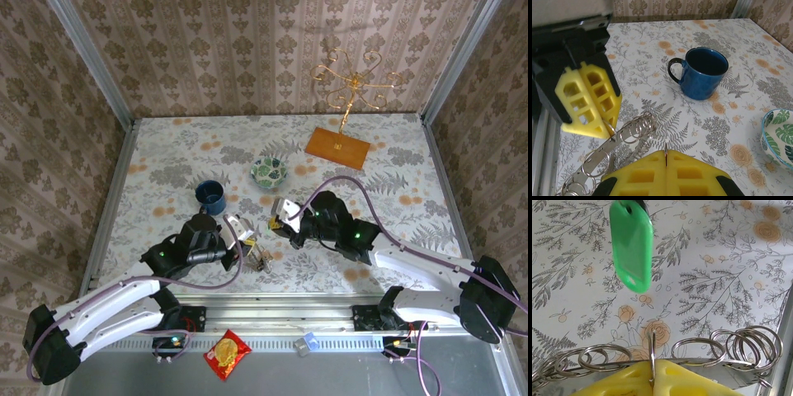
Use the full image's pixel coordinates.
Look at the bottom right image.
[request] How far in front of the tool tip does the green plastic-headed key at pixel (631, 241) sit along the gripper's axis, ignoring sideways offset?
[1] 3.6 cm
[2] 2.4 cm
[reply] [2] 2.4 cm
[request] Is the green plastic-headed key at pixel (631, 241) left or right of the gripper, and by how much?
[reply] Left 0.9 cm.
